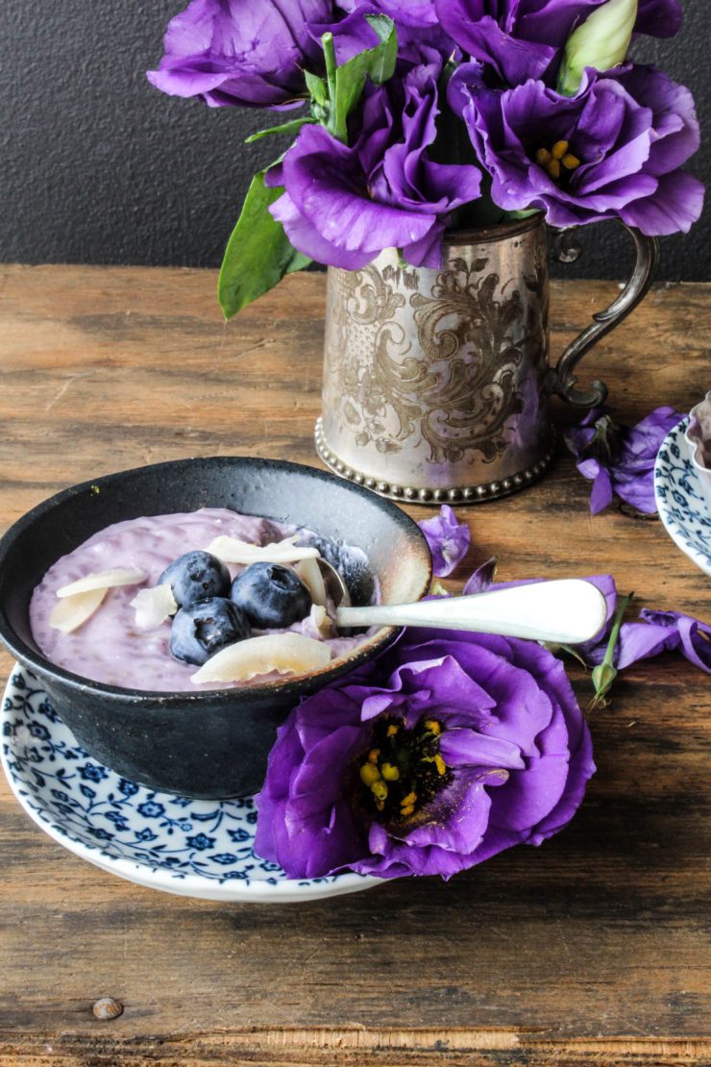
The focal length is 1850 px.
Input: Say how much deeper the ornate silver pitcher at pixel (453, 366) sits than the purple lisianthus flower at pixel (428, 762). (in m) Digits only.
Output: 0.163
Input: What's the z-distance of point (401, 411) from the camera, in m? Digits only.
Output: 0.706
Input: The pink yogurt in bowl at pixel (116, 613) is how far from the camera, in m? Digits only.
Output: 0.558
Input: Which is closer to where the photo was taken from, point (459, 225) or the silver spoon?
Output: silver spoon
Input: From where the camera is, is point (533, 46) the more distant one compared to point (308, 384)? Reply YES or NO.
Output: NO
